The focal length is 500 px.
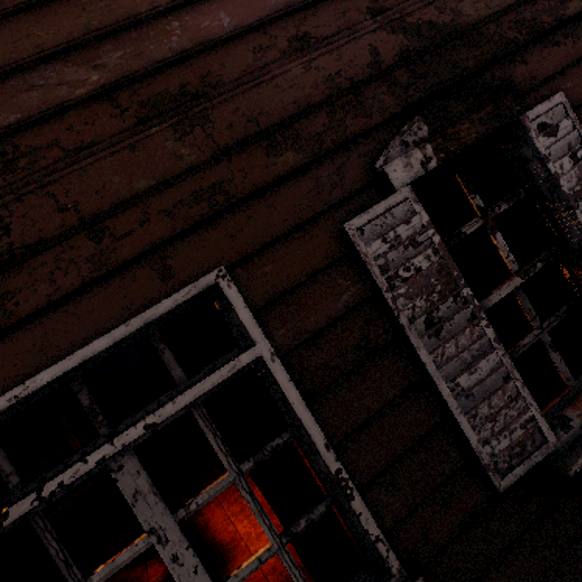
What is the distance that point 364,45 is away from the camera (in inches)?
91.4

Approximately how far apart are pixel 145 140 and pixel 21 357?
95cm

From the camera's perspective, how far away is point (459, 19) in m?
2.52

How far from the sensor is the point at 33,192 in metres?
1.78

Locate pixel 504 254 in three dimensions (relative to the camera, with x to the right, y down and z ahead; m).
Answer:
(1.05, -0.19, 2.54)

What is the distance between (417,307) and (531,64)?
151 cm

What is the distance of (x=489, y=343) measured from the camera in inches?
92.5

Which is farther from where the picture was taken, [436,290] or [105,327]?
[436,290]

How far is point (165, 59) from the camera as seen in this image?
6.53ft

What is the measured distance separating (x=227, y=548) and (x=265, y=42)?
457 centimetres

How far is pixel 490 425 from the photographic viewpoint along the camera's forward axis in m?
2.33

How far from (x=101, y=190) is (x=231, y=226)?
53 centimetres

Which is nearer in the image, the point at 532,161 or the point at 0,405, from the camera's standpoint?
the point at 0,405

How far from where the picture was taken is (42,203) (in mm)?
1791

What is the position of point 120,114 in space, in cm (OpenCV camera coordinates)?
(-69, -72, 193)

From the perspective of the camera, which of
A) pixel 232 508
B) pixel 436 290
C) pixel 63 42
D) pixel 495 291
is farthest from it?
pixel 232 508

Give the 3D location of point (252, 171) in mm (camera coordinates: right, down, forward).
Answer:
(-168, -513, 2092)

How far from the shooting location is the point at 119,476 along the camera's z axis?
73.4 inches

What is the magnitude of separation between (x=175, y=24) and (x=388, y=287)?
4.77 feet

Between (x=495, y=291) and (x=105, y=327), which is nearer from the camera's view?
(x=105, y=327)

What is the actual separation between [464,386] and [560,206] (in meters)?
1.08

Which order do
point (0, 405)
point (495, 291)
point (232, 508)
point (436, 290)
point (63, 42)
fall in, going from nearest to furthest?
point (0, 405)
point (63, 42)
point (436, 290)
point (495, 291)
point (232, 508)

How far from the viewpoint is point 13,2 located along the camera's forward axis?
5.91ft
